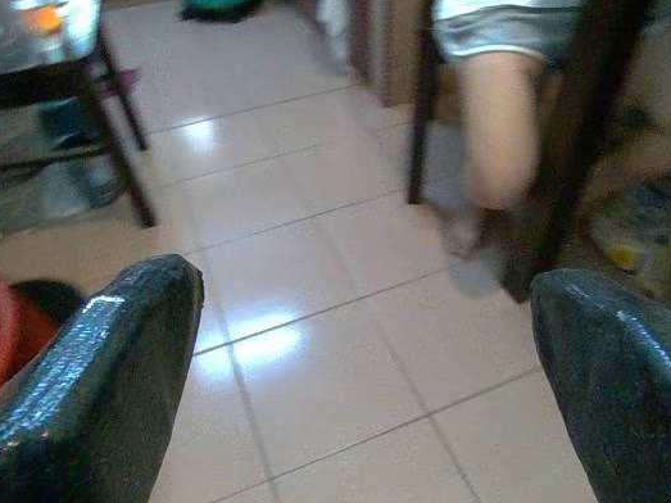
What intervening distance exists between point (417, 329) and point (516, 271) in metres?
0.216

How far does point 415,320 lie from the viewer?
3.248 ft

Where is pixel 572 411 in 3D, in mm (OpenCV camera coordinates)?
(39, 27, 86)

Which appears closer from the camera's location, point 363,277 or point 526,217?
point 526,217

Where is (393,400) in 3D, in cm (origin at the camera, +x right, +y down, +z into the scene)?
(9.8, 25.4, 88.4)

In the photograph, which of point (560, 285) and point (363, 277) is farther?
point (363, 277)

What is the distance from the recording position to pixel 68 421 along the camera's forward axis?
2.23 inches

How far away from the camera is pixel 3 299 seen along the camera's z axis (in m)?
0.581

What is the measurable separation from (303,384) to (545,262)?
1.585 ft

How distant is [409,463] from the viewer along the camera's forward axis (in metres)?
0.814

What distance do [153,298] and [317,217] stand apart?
3.702 ft

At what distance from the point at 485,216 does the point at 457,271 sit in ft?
0.464

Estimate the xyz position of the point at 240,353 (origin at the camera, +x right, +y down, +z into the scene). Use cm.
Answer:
(-17.6, 18.9, 96.7)

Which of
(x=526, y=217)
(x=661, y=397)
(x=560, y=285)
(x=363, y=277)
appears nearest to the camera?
(x=661, y=397)

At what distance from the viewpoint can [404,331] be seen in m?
0.974

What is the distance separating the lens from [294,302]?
1036 mm

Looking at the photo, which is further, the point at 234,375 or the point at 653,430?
the point at 234,375

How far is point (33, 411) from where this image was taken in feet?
0.186

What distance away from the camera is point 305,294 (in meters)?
1.050

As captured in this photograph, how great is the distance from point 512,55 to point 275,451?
2.380ft

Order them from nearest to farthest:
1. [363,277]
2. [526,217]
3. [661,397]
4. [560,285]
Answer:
[661,397]
[560,285]
[526,217]
[363,277]

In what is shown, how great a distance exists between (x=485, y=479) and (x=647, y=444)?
2.678 feet

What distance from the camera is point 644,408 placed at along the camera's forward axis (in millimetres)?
66
